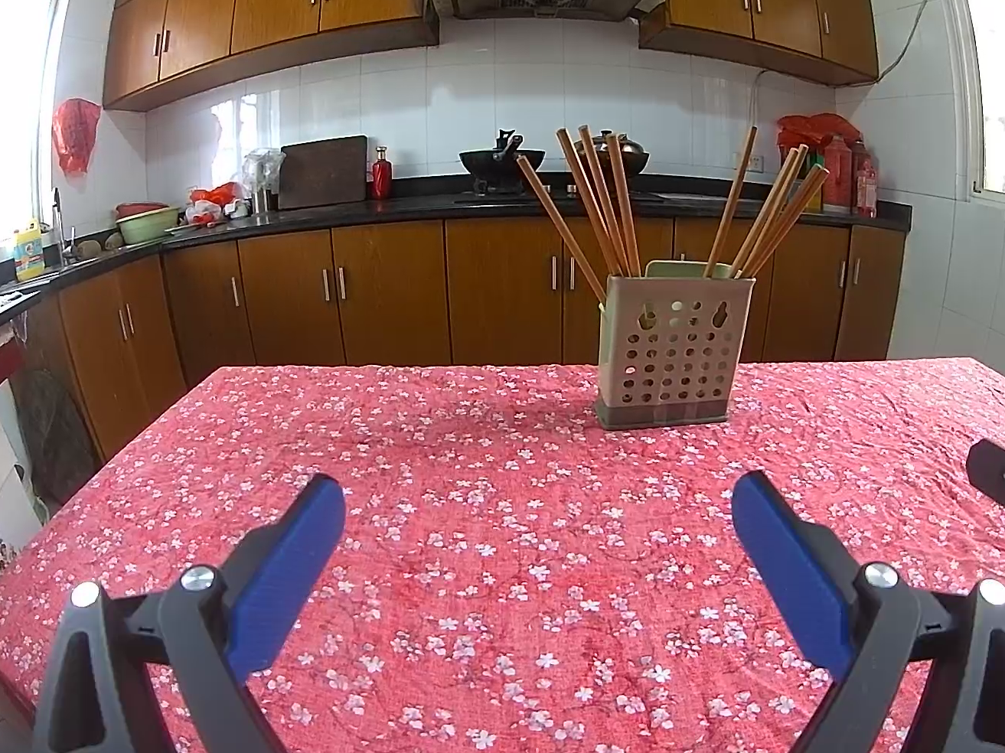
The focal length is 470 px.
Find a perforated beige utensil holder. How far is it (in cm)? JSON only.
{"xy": [671, 324], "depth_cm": 37.9}
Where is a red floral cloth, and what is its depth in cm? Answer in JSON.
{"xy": [540, 631], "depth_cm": 21.2}
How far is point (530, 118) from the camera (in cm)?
179.7
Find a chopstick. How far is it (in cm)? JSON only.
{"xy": [816, 175], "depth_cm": 30.2}
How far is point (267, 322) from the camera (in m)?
1.427
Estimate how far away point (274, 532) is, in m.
0.080
